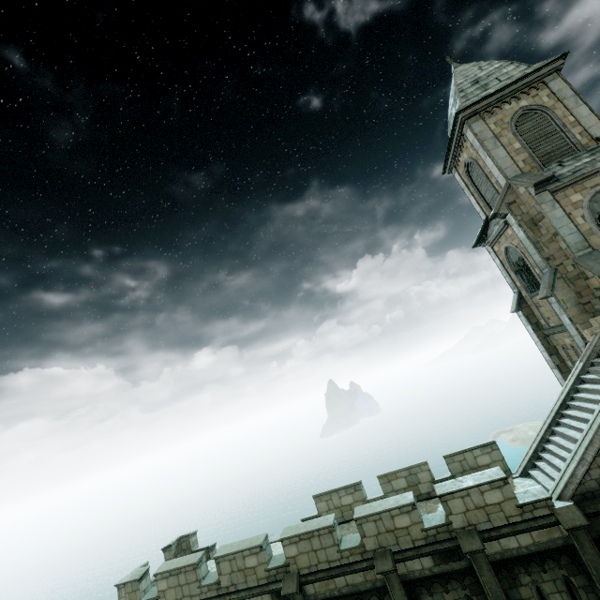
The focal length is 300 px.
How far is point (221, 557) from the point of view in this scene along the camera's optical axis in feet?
38.6

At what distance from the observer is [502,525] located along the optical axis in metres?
9.30

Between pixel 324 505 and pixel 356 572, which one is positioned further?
pixel 324 505

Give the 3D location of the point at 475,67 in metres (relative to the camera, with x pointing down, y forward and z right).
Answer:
(-14.61, 18.89, 11.07)

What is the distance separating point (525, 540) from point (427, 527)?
2771 millimetres

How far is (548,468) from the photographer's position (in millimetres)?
10852

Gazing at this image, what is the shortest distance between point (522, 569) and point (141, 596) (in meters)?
14.5

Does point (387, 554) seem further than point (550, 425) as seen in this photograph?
No

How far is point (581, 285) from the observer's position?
44.7 feet

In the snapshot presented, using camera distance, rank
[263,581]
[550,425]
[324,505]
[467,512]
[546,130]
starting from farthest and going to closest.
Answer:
[546,130] > [324,505] > [550,425] > [263,581] > [467,512]

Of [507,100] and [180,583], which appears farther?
[507,100]

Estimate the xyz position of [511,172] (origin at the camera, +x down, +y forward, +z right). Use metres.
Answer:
(-6.72, 15.75, 11.10)

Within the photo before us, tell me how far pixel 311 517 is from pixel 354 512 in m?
4.43

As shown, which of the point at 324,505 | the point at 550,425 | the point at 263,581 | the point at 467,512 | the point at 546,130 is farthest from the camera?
the point at 546,130

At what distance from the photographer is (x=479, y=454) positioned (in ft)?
41.6

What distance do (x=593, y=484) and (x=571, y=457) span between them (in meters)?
0.83

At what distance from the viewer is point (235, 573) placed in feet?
37.8

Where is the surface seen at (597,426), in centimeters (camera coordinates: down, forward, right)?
(394, 938, 931)

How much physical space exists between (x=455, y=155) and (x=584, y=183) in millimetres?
7776

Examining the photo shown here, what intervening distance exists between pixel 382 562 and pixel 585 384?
10.0 meters

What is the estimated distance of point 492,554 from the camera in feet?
30.4

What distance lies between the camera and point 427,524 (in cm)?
1001

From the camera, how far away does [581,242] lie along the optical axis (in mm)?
13445
